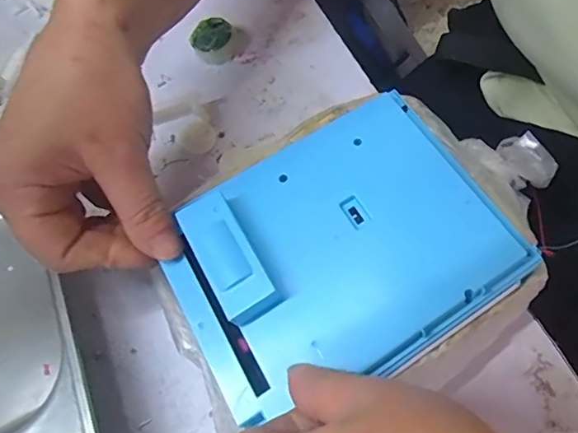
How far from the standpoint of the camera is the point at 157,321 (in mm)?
318

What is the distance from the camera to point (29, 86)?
0.232 meters

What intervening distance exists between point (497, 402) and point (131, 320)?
0.209m

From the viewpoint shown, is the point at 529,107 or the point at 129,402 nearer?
the point at 129,402

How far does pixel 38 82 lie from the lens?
0.232 m

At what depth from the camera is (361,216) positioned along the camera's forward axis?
0.258m

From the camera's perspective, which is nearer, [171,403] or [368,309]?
[368,309]

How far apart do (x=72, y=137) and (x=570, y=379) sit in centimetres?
27.1

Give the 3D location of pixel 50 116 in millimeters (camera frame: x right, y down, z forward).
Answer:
(-100, -44, 234)

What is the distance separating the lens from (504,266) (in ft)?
0.763

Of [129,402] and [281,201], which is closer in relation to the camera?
[281,201]

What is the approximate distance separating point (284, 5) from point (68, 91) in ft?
0.734

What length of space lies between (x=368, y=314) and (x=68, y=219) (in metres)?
0.144

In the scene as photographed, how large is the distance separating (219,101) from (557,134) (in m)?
0.245

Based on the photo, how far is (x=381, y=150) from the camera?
0.889 feet

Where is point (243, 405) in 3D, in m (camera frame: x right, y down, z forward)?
(-0.017, 0.081, 0.239)

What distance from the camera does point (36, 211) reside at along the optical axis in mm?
243

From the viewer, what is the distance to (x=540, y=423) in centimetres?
25.8

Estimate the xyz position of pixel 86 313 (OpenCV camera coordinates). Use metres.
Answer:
(-0.112, 0.053, 0.322)

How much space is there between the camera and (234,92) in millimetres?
376

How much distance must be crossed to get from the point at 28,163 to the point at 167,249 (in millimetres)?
69

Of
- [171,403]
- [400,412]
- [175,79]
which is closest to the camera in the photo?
[400,412]

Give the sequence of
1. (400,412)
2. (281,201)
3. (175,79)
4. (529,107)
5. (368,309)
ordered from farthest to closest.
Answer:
(175,79) > (529,107) > (281,201) > (368,309) > (400,412)
